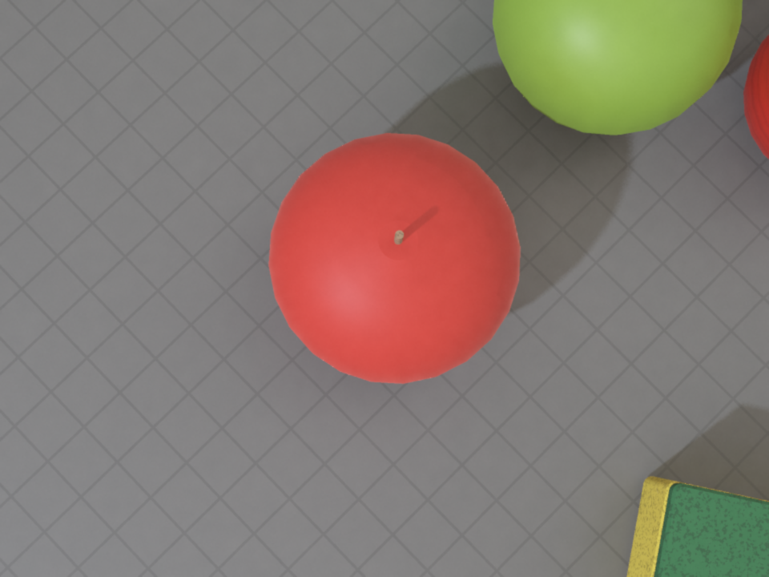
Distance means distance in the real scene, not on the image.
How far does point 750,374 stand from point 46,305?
0.259 metres

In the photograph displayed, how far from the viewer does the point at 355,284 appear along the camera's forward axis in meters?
0.306

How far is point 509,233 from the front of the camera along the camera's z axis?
0.325m

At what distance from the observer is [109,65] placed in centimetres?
38.8

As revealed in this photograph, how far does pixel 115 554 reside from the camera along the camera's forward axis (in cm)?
36.8

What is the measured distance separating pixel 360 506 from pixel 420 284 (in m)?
0.105

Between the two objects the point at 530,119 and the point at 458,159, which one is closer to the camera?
the point at 458,159

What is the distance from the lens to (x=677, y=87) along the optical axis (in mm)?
331

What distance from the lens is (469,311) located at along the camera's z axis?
1.029ft

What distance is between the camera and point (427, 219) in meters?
0.307

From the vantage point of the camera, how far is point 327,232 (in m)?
0.310

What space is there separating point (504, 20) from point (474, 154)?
0.059 meters

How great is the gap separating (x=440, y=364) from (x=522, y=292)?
2.77 inches

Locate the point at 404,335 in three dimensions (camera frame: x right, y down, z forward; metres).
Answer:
(0.006, 0.014, 0.310)

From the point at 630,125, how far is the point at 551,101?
2.7cm

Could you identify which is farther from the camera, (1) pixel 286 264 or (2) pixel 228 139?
(2) pixel 228 139

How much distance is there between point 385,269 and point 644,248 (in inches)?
4.93

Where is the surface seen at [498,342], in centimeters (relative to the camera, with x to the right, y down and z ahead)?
(4.2, 2.0, 37.9)

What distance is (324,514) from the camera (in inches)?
14.60

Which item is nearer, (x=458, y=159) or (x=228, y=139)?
(x=458, y=159)

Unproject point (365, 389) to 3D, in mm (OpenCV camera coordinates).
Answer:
(-7, 37, 376)
